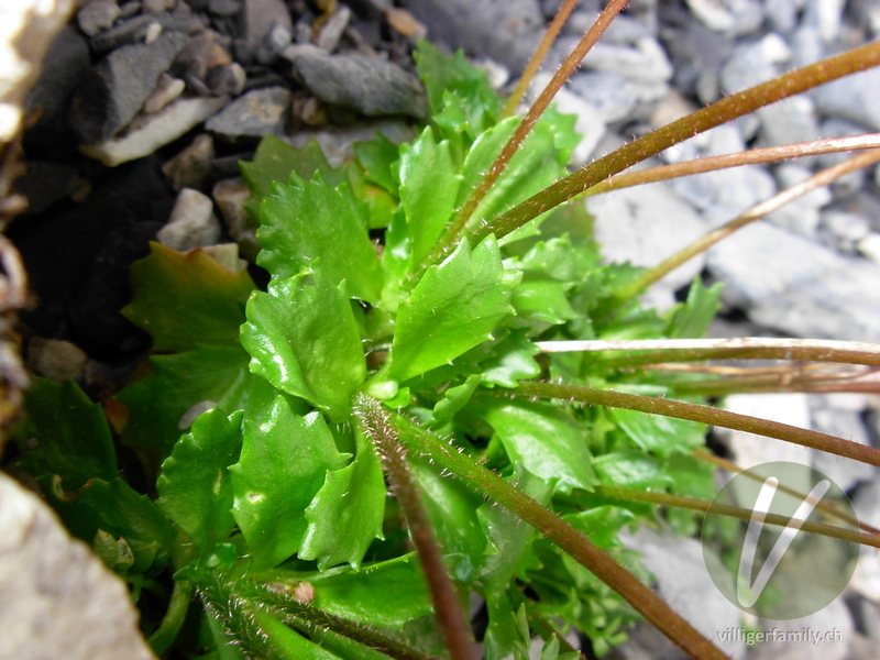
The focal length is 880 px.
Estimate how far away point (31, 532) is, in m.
0.06
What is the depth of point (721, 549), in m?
0.14
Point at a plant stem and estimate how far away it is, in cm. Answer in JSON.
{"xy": [173, 617], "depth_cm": 8.6}
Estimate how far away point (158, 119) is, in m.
0.11
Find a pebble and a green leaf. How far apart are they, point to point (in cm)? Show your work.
Pebble: at (155, 131), depth ≈ 10.7 cm
Green leaf: at (281, 479), depth ≈ 8.7 cm
Offset in the image plane ≈ 4.4 cm
Depth offset = 10.7 - 8.7 = 2.0 cm
Distance = √(offset in the image plane² + depth offset²) = √(4.4² + 2.0²) = 4.8 cm
